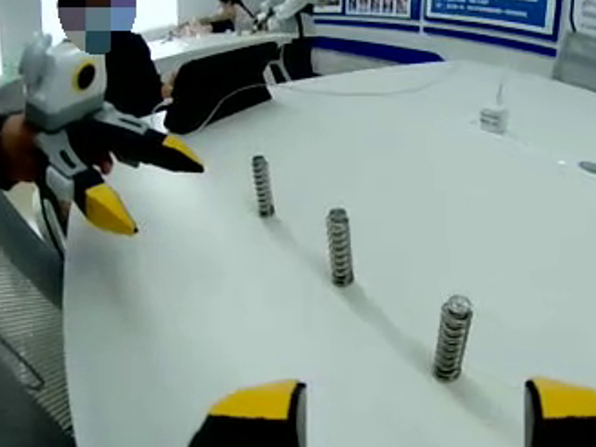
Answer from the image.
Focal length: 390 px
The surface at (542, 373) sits 178 mm from the camera.
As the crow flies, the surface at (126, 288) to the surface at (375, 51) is 3523 mm.
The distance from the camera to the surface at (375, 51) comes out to 3296 mm.
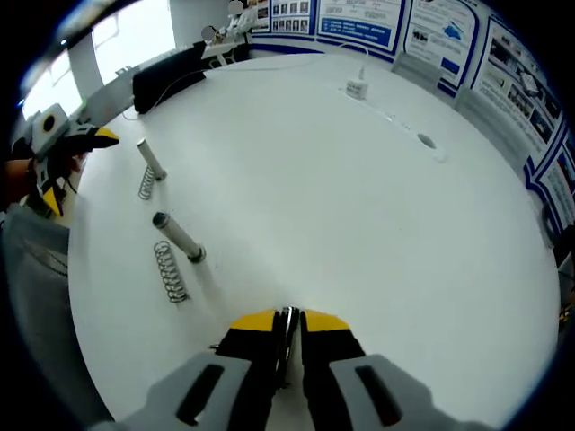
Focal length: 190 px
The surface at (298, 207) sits 165 mm from the camera.
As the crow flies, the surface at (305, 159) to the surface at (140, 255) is 198 mm.
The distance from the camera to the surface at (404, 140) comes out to 237 mm.
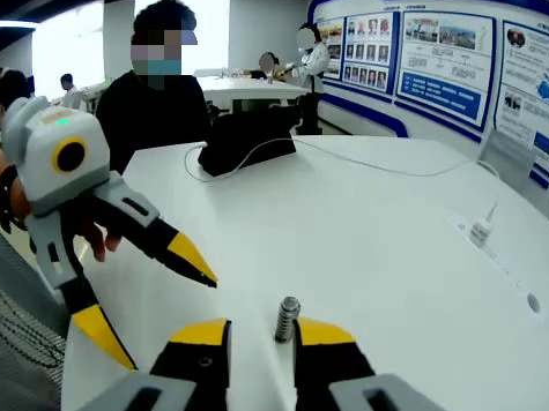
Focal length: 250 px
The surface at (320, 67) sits 2042 mm from the camera.
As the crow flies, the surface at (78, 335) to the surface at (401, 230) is 435 mm.
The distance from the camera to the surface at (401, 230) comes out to 336 mm.
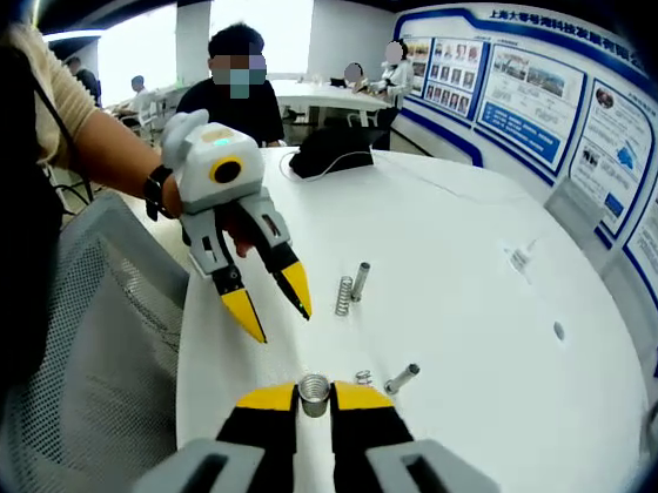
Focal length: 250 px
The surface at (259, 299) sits 284 mm from the camera.
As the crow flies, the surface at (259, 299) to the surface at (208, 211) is 130 mm.
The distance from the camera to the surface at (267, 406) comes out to 73 mm.
